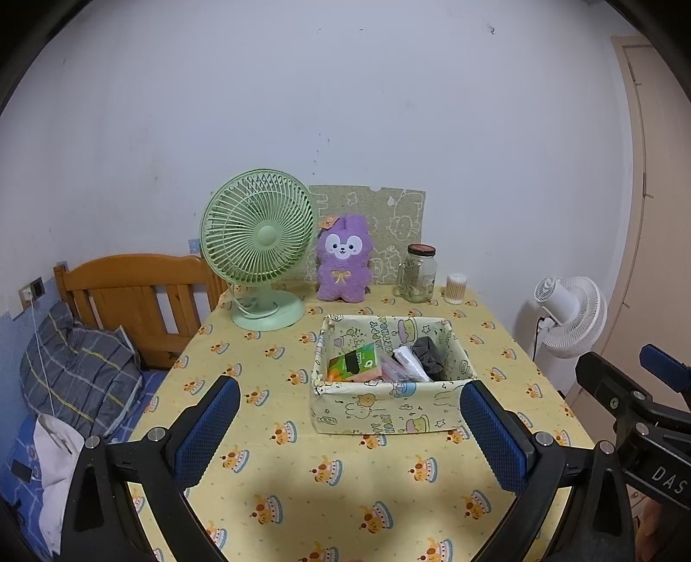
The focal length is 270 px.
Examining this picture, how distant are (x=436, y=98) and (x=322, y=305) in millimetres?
651

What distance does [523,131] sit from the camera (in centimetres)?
56.9

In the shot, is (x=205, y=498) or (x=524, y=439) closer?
(x=524, y=439)

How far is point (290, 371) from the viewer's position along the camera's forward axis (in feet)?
1.42

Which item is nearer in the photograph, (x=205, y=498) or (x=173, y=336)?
(x=205, y=498)

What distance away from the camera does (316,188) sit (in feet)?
2.13

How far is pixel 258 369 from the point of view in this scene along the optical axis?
0.43m

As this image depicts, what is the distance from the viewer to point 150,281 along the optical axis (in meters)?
0.69

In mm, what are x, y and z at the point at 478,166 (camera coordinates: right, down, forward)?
(373, -390, 628)

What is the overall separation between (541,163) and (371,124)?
57.5 cm

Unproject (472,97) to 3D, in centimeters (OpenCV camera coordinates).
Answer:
(35.5, -58.8, 53.1)

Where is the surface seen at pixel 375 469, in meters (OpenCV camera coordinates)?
(0.031, 0.200, 0.272)

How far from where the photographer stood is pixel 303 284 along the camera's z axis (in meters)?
0.74

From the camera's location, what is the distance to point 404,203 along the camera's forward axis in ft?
2.22

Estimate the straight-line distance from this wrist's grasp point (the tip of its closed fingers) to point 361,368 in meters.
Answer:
0.21

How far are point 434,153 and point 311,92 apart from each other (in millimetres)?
369

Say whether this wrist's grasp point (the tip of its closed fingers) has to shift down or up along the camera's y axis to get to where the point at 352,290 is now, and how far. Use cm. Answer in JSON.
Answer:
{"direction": "up", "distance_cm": 6.2}

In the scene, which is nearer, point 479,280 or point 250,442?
point 250,442

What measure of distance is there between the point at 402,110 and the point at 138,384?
1158 mm

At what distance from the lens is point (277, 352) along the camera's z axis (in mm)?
476

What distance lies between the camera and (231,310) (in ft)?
1.99

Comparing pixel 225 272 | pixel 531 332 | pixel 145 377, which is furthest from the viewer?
pixel 531 332

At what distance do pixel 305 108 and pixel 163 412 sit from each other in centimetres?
73.1

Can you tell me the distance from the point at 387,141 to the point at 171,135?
62.4 centimetres

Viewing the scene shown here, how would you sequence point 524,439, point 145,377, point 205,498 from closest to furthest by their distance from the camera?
1. point 524,439
2. point 205,498
3. point 145,377

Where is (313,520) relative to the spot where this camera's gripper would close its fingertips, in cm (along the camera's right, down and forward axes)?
(-3.7, 19.5, 7.8)

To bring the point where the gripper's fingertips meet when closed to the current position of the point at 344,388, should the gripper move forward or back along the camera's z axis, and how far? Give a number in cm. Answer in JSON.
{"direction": "forward", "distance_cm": 14.0}
